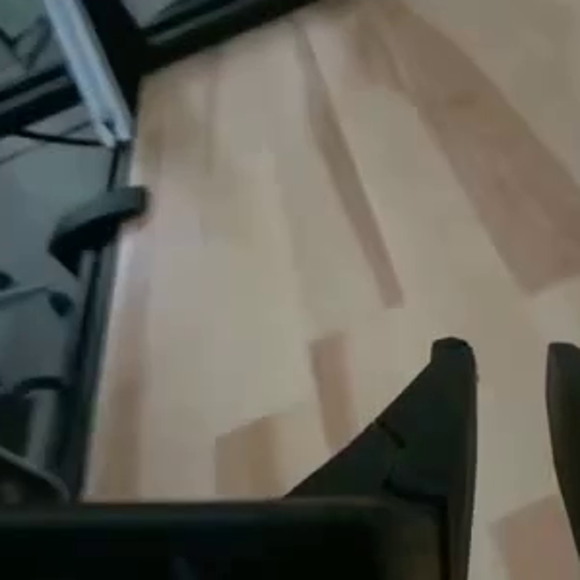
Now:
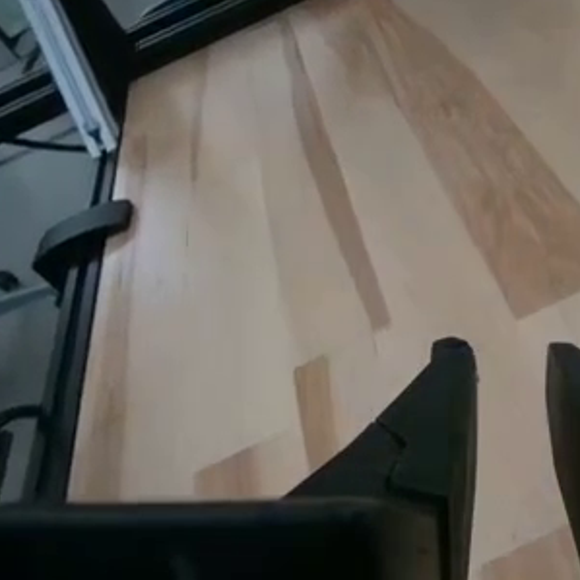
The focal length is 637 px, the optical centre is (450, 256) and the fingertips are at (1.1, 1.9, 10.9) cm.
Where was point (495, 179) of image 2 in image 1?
[505, 169]
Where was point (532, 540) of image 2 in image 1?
[543, 497]
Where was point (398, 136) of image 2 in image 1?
[410, 129]
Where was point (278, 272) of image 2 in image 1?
[292, 254]
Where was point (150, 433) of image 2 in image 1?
[169, 404]
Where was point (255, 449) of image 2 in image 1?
[272, 418]
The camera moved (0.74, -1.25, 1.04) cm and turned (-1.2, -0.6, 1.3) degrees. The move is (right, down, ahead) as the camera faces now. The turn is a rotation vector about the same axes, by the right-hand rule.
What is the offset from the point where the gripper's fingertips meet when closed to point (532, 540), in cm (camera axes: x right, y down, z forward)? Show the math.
In image 1: (543, 497)
Lens distortion: small
With the camera's turn undone = (543, 497) rotated by (1.2, 0.6, -1.3) degrees = (554, 480)
Parallax in y = 480 − 540 = -60 px
Pixels from centre = 480 − 256 = 224 px
Depth = (focal length × move down − pixels from centre × move ahead) ÷ parallax = (637 × (-1.25) − 224 × 1.04) ÷ (-60) = (-796.25 − 232.96) ÷ (-60) = -1029.21 ÷ (-60) = 17.2 cm
Right of the camera = (x − centre x) × depth ÷ focal length = (532 − 450) × 17.2 ÷ 637 = 2.2 cm
Down from the camera = (y − centre y) × depth ÷ focal length = (540 − 256) × 17.2 ÷ 637 = 7.7 cm
Offset = (right, down, depth) − fingertips = (2.2, 7.7, 17.2) − (1.1, 1.9, 10.9) = (1.1, 5.8, 6.3) cm
If I closed now, would that point be between the fingertips? no
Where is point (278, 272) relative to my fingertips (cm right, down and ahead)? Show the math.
In image 1: (292, 254)
Lens distortion: small
With the camera's turn undone = (292, 254) rotated by (1.2, 0.6, -1.3) degrees = (299, 244)
Parallax in y = 244 − 272 = -28 px
Pixels from centre = 244 − 256 = -12 px
Depth = (focal length × move down − pixels from centre × move ahead) ÷ parallax = (637 × (-1.25) − (-12) × 1.04) ÷ (-28) = (-796.25 − (-12.48)) ÷ (-28) = -783.77 ÷ (-28) = 28.0 cm
Right of the camera = (x − centre x) × depth ÷ focal length = (278 − 450) × 28.0 ÷ 637 = -7.6 cm
Down from the camera = (y − centre y) × depth ÷ focal length = (272 − 256) × 28.0 ÷ 637 = 0.7 cm
Offset = (right, down, depth) − fingertips = (-7.6, 0.7, 28.0) − (1.1, 1.9, 10.9) = (-8.7, -1.2, 17.1) cm
If I closed now, would that point be between the fingertips? no
